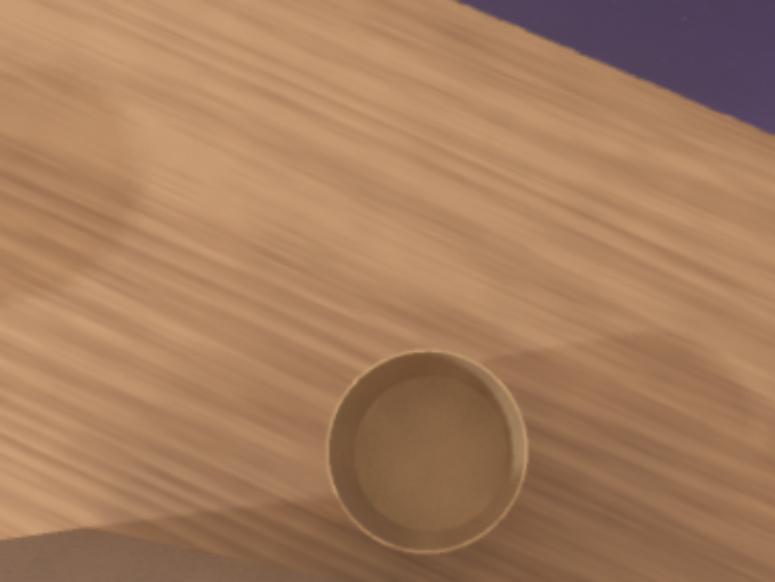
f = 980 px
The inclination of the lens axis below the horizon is 79°.
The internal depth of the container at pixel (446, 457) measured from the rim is 5.0cm.
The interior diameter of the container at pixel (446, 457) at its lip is 6.3cm.
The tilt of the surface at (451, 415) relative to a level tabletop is 0°.
